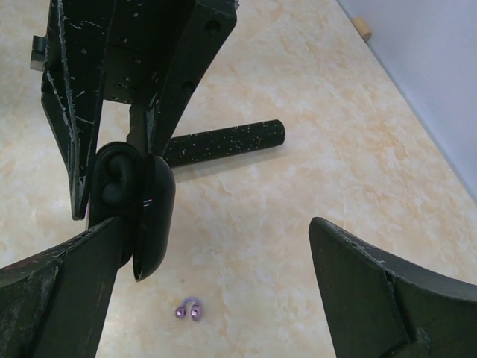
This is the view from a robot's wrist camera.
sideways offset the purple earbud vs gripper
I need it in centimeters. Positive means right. -2.6
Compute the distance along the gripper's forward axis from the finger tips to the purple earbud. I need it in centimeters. 4.1
